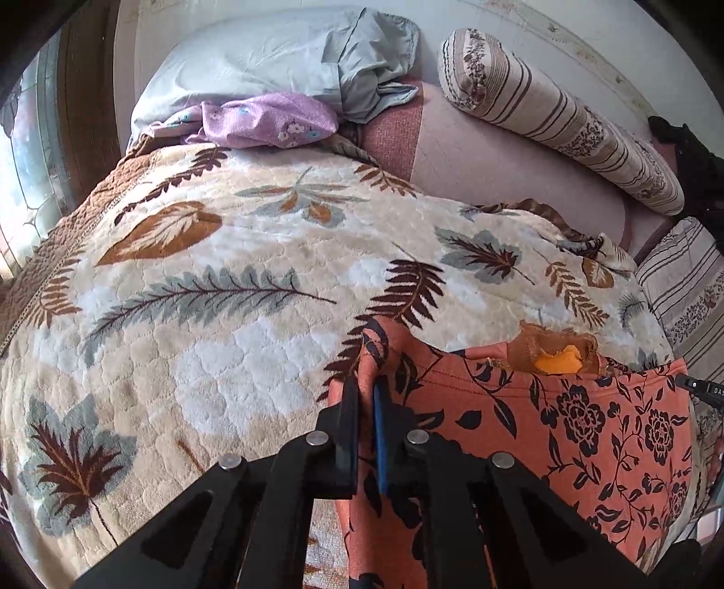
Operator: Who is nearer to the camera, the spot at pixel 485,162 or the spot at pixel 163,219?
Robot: spot at pixel 163,219
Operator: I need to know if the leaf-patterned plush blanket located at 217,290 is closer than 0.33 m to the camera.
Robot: Yes
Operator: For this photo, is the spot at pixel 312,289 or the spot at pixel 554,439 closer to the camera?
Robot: spot at pixel 554,439
